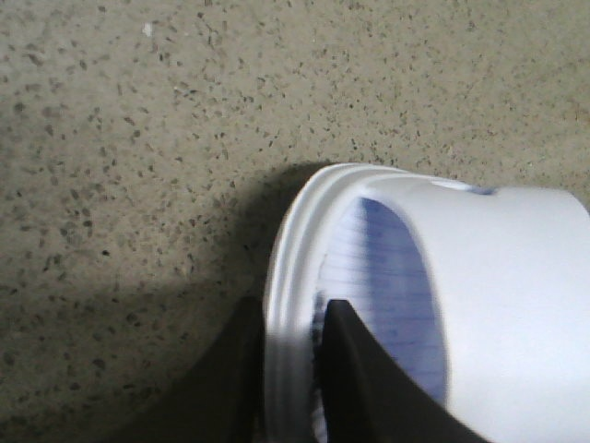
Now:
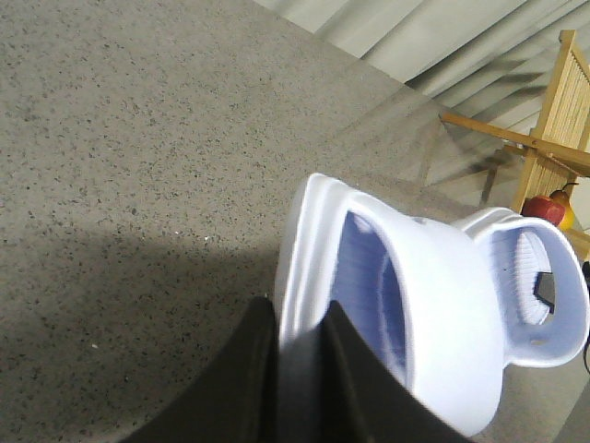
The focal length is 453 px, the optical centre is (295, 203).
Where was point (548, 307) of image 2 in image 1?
out of view
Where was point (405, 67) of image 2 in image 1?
out of view
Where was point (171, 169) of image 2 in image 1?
[486, 96]
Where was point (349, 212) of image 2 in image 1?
moved
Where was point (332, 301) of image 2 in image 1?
on the gripper
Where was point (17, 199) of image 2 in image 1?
[341, 121]
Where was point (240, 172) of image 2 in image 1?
[553, 108]
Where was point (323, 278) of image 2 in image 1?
moved
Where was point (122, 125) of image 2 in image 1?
[441, 28]
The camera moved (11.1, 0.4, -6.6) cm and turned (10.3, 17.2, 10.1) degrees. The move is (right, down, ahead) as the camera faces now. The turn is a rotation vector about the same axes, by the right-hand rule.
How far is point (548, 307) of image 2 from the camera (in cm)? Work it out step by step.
In image 1: out of view, so can't triangulate
Estimated depth ≈ 28.5 cm
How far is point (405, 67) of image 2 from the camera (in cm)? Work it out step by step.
In image 1: out of view, so can't triangulate
Estimated depth ≈ 84.9 cm
